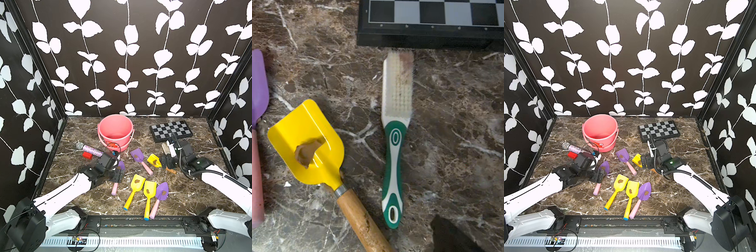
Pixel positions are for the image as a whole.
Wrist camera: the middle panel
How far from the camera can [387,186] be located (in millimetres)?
227

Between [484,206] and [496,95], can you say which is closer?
[484,206]

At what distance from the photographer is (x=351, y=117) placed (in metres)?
0.247

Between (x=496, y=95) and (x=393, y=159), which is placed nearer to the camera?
(x=393, y=159)

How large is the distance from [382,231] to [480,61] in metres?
0.243

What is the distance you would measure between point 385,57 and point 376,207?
0.603ft

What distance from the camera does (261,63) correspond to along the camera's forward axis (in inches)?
8.61

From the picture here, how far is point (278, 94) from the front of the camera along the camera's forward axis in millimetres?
235

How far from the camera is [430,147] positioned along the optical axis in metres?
0.258

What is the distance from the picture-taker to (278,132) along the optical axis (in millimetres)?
209

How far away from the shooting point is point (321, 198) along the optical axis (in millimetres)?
220

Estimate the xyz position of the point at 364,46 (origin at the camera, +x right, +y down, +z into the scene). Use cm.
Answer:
(-2.0, -10.7, 27.2)

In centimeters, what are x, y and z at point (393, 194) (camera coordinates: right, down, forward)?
(1.4, 7.0, 22.5)

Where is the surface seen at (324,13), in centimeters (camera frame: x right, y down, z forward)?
(-8.2, -15.9, 27.2)

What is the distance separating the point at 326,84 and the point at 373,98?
0.215 ft

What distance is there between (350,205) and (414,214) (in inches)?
3.04

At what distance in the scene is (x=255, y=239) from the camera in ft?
0.643

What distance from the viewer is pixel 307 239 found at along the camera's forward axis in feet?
0.681

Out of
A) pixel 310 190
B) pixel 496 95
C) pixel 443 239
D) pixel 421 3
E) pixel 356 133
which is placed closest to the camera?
pixel 443 239

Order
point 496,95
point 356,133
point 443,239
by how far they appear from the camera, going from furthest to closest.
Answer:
point 496,95 → point 356,133 → point 443,239

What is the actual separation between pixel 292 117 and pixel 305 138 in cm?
2.8

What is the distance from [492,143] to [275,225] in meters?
0.276
